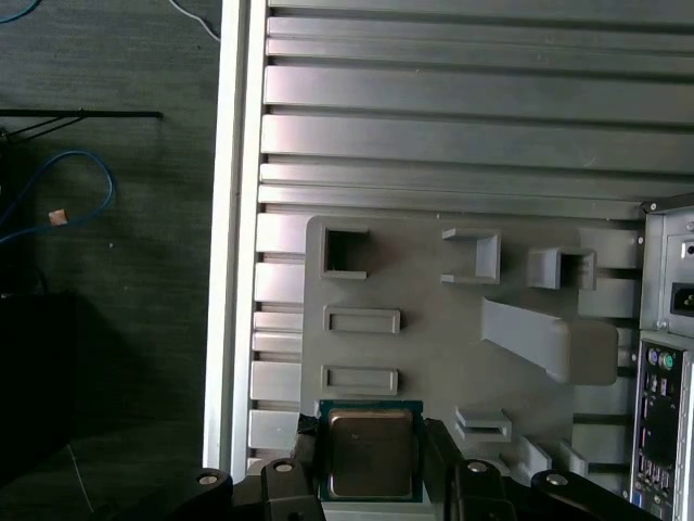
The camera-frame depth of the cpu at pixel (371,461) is 15 centimetres.
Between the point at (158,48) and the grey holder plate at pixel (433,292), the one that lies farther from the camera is the point at (158,48).
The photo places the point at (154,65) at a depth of 121 centimetres.
